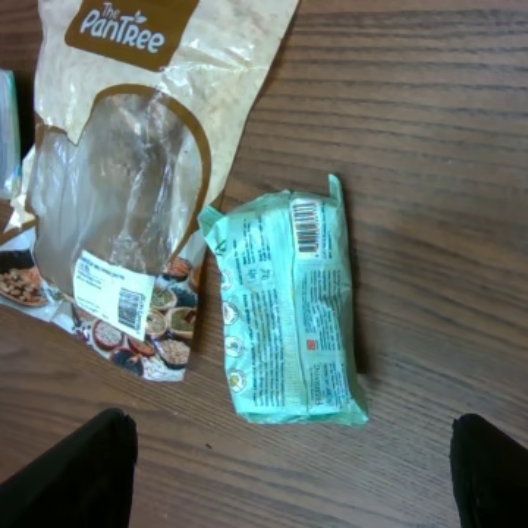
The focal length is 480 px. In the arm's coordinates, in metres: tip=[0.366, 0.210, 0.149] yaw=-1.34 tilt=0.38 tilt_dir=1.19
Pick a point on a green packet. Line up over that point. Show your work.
Green packet: at (276, 242)
Spot straight below the gripper: (403, 269)
Error right in the image ≈ -0.061 m
Error up in the image ≈ 0.013 m
Image right, in the arm's axes = (cos(yaw), sin(yaw)) = (cos(-1.34), sin(-1.34)) = (0.229, -0.973)
Image up, in the arm's axes = (-sin(yaw), cos(yaw)) = (0.973, 0.229)
Move = error right * image right + error up * image up = -0.061 * (0.229, -0.973) + 0.013 * (0.973, 0.229) = (-0.001, 0.062) m
New position = tip + move = (0.366, 0.210) + (-0.001, 0.062) = (0.365, 0.272) m
Length of the move = sqrt((-0.001)^2 + 0.062^2) = 0.062 m
Already lined up (within 0.02 m)? 0.062 >= 0.02, so no
